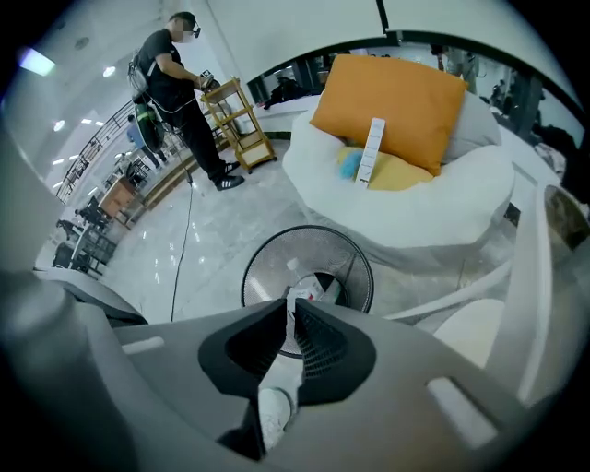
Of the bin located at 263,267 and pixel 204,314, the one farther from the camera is pixel 204,314.
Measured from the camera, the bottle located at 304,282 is 0.348 m away.
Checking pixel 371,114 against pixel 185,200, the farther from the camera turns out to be pixel 185,200.
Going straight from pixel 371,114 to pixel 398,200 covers 0.297 m.
